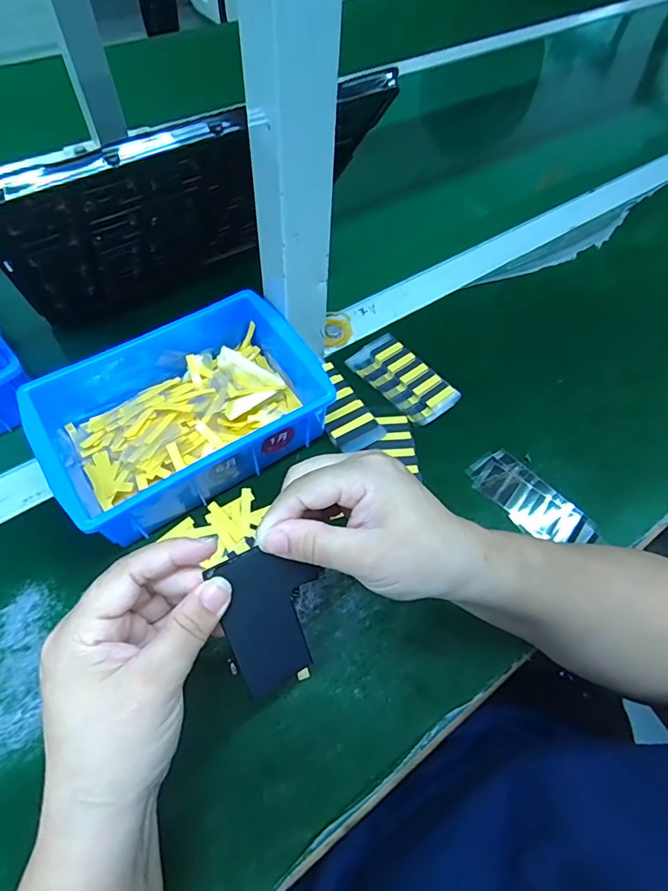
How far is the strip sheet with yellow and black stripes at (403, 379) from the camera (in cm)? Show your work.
Endpoints: (364, 346), (444, 413)
Actual size ≈ 9.6 cm
Size in the image = sqrt((444 - 364)^2 + (413 - 346)^2) = 104 px
Focal length ≈ 470 px
Distance from the camera = focal length * actual size / size in the image = 470 * 9.6 / 104 = 43.4 cm
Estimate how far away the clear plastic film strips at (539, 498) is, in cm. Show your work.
Endpoints: (483, 456), (593, 544)
Actual size ≈ 11.2 cm
Size in the image = sqrt((593 - 483)^2 + (544 - 456)^2) = 141 px
Distance from the camera = focal length * actual size / size in the image = 470 * 11.2 / 141 = 37.3 cm
